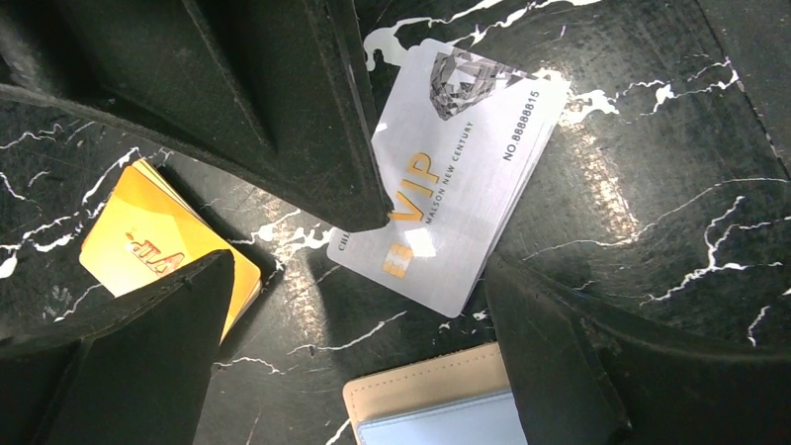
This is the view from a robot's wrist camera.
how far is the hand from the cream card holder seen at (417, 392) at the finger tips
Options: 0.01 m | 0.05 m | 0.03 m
0.05 m
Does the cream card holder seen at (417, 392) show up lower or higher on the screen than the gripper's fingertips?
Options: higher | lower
lower
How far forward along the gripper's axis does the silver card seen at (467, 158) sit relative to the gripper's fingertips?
0.03 m
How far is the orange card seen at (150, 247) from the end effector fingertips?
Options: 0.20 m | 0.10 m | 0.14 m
0.10 m
